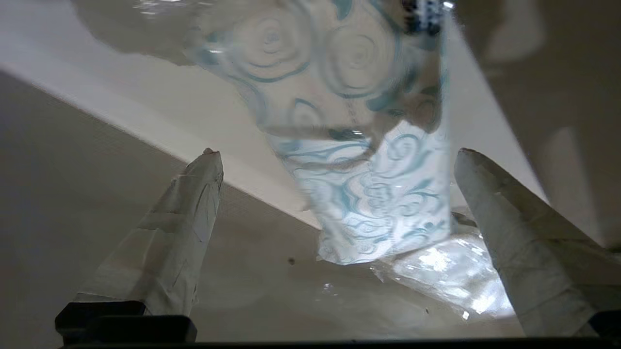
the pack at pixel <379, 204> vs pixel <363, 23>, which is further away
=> The pack at pixel <379, 204>.
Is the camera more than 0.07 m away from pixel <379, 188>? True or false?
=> True.
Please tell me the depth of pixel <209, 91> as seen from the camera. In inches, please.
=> About 7.6 in.
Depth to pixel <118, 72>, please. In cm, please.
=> About 18.1 cm.
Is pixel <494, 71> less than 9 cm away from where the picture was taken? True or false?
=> False.
